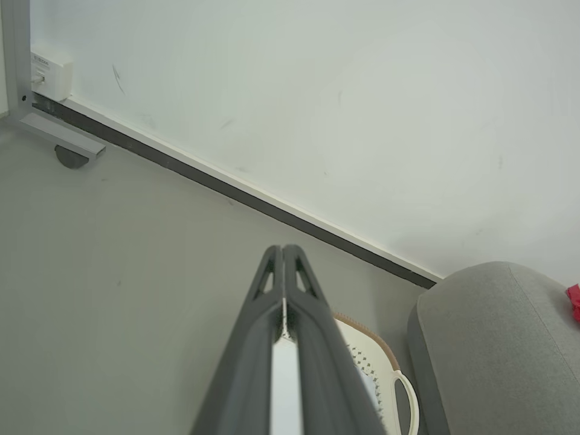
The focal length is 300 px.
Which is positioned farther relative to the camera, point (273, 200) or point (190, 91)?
point (273, 200)

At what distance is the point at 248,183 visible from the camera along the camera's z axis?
0.813 meters

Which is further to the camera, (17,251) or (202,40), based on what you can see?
(202,40)

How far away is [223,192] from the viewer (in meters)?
0.833

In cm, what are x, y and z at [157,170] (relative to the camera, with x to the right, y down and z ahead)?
(-35.4, -12.7, 77.5)

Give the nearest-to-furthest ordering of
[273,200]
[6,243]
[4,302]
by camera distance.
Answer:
1. [4,302]
2. [6,243]
3. [273,200]

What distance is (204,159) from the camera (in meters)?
0.781

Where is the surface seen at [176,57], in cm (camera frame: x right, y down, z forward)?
(-24.7, -34.8, 63.7)

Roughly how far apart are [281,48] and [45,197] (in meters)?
0.566

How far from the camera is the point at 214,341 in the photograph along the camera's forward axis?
0.525 meters

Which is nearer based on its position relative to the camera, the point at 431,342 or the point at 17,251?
the point at 17,251

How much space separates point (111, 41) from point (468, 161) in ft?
2.837

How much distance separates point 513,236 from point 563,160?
0.242 metres

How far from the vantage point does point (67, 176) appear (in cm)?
62.0

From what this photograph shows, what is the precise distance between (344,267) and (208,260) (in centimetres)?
41.3

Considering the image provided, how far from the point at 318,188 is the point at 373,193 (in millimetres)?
148

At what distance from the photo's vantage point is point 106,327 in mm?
453

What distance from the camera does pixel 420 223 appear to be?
85.7 cm

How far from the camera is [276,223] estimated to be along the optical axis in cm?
86.3

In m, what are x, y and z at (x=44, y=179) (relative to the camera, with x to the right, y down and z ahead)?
(-0.515, -0.082, 0.586)

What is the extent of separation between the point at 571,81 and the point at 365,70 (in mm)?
422

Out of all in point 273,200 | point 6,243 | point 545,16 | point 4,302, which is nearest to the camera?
point 4,302

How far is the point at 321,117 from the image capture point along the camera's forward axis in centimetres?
69.7
